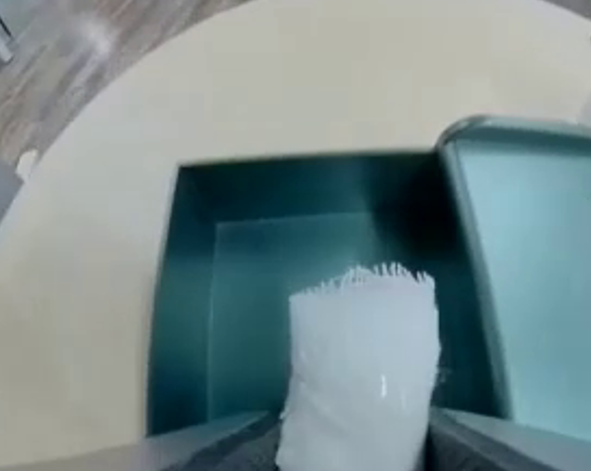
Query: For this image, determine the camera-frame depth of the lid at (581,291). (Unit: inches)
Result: 3.9 in
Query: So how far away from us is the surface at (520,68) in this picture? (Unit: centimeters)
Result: 26.4 cm
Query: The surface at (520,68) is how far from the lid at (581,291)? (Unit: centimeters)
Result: 27.7 cm
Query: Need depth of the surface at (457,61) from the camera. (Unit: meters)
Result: 0.265 m
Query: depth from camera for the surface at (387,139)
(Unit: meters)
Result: 0.227 m
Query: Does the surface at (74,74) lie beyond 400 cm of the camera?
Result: No
